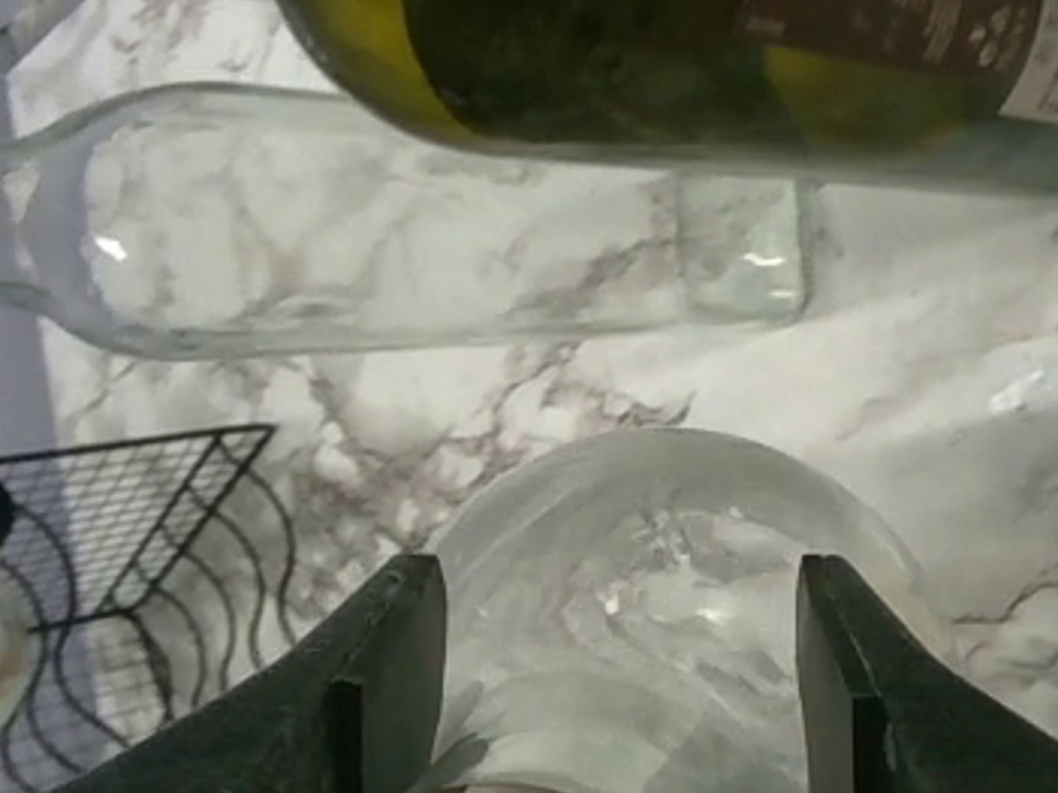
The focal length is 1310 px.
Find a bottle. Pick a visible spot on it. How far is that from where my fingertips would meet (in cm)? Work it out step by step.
Where the fingertips would meet: at (626, 584), depth ≈ 14.9 cm
Bottle: at (218, 221), depth ≈ 25.1 cm
Forward = object depth - fingertip depth = 25.1 - 14.9 = 10.2 cm
Right of the fingertips ≈ -8.2 cm
Down from the fingertips ≈ -5.7 cm
Straight-line distance = √(forward² + right² + down²) = √(10.2² + (-8.2)² + (-5.7)²) = 14.3 cm
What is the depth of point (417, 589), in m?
0.131
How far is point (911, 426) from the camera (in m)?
0.362
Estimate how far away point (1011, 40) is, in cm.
23.5
